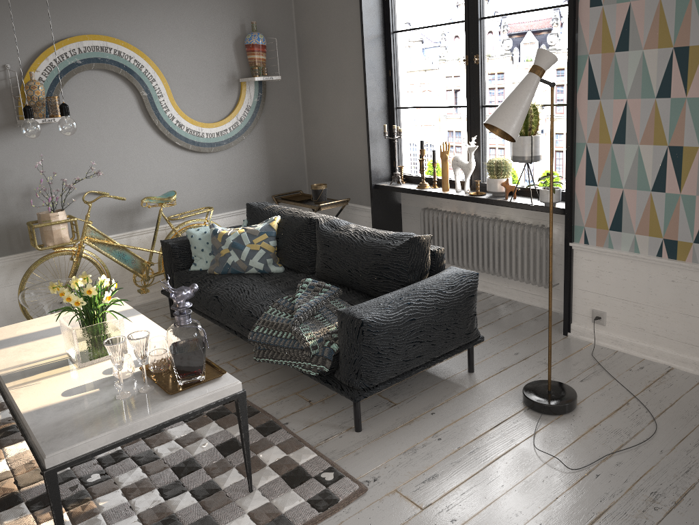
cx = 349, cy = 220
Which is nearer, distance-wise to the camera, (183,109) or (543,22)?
(183,109)

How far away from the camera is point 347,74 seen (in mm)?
4981

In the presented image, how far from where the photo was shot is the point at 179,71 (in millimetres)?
4806

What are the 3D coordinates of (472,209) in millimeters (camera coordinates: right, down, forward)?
(933, -88, 4573)

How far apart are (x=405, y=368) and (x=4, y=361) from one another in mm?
1812

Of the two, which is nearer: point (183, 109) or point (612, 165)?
point (612, 165)

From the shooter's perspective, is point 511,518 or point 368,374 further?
point 368,374

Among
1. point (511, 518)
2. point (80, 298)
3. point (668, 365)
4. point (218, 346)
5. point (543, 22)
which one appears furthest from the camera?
point (543, 22)

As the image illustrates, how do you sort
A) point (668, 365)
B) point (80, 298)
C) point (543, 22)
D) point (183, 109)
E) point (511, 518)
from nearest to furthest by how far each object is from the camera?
1. point (511, 518)
2. point (80, 298)
3. point (668, 365)
4. point (183, 109)
5. point (543, 22)

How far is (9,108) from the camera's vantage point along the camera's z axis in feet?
13.5

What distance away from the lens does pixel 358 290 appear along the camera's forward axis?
3.58 metres

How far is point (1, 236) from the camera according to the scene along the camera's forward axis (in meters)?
4.17

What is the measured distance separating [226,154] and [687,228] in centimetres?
351

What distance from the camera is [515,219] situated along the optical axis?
4.28 metres

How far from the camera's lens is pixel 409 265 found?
10.7 ft

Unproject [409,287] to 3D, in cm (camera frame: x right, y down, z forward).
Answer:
(30, 33, 304)

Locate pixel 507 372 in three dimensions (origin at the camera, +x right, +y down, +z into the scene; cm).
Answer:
(87, 84, 333)

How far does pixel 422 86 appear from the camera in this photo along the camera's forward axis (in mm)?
46230

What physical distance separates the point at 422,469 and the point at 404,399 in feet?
1.92

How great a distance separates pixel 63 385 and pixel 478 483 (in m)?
1.71

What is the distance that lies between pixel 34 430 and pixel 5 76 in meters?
2.87

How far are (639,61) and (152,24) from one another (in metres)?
3.43

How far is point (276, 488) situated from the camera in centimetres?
247
